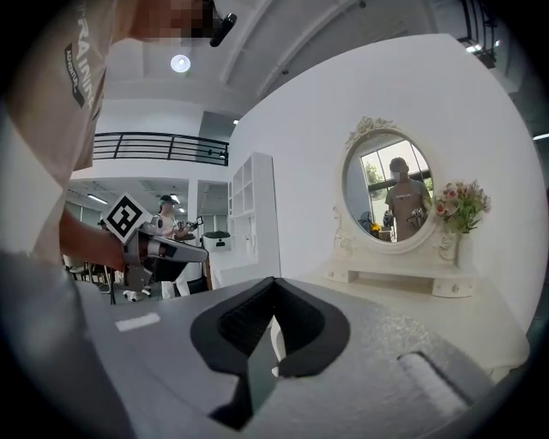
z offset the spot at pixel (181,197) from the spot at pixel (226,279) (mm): 2166
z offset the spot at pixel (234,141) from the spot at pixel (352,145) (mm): 1956
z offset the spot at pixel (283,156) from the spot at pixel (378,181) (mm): 643
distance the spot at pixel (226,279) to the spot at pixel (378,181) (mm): 1262
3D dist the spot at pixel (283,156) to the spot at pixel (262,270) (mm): 1124
